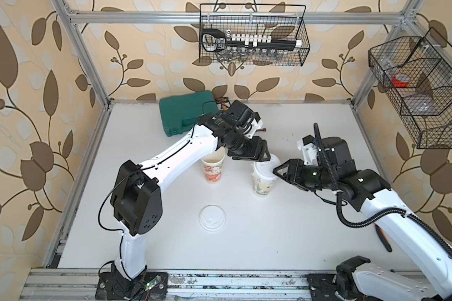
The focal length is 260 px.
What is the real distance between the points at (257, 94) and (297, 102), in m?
0.201
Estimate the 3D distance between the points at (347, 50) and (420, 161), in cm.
49.0
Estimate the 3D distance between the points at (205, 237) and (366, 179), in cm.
52.8
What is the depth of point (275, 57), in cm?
88.6
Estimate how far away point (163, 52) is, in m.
1.074
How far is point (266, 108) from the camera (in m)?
1.229
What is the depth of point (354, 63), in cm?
111.2
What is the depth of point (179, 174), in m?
0.559
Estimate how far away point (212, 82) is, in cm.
119.2
